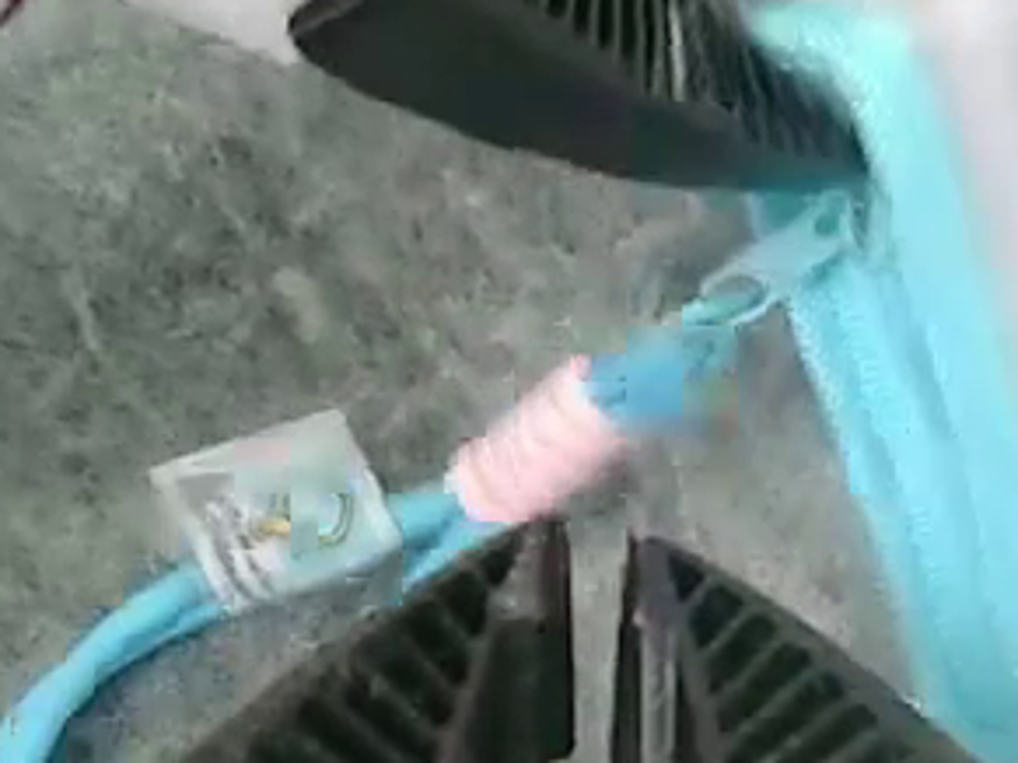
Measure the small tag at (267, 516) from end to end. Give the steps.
Real size ≈ 3.0 cm
Opposite edges: (191, 542), (377, 480)
Apparent size = √((377 − 191)² + (542 − 480)²) = 196 px
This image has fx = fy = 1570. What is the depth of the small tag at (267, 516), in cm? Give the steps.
Depth = focal length × real size ÷ apparent size = 1570 × 3.0 ÷ 196 = 24.0 cm
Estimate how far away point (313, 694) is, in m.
0.109
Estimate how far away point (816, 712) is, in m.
0.113
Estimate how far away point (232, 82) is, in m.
0.263
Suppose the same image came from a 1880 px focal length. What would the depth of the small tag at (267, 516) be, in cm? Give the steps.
Depth = focal length × real size ÷ apparent size = 1880 × 3.0 ÷ 196 = 28.8 cm
